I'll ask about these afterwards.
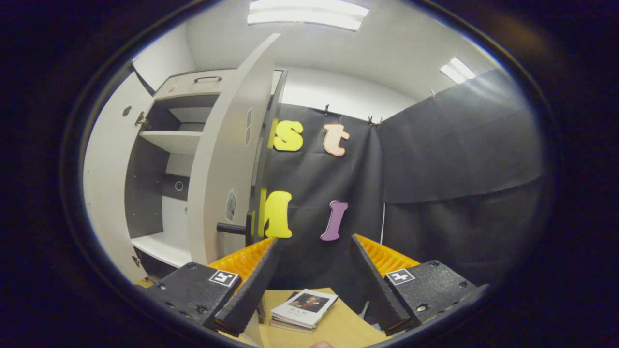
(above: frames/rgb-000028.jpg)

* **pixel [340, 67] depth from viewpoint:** 1475 mm
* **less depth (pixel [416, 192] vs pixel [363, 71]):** Pixel [416, 192]
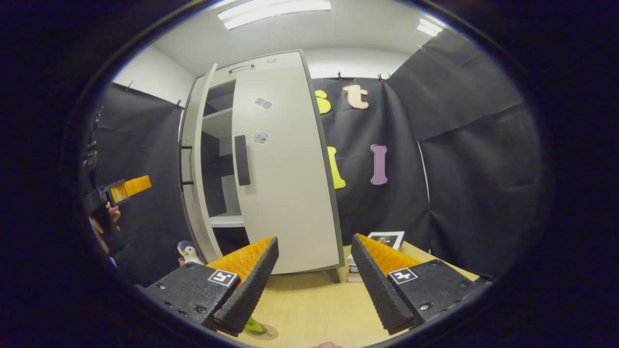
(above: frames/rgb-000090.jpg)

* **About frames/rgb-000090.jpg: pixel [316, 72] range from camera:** 1041 mm
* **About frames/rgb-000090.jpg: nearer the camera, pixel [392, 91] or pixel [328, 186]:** Pixel [328, 186]
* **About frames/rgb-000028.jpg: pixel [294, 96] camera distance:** 1091 mm
